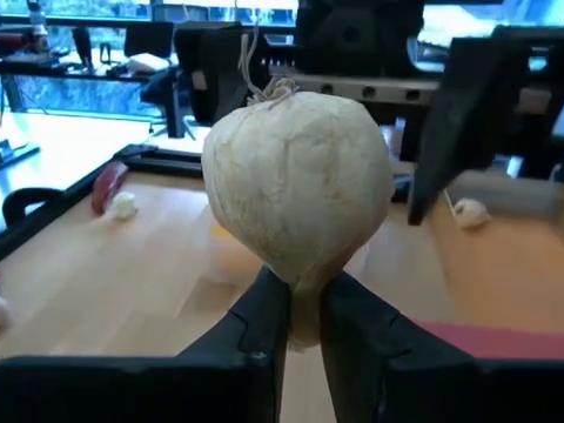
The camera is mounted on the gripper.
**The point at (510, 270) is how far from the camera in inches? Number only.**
18.5

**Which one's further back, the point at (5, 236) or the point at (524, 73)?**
point at (5, 236)

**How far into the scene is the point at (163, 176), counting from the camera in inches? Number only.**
25.9

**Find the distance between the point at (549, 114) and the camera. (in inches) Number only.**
6.6

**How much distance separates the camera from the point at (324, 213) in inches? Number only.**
3.3

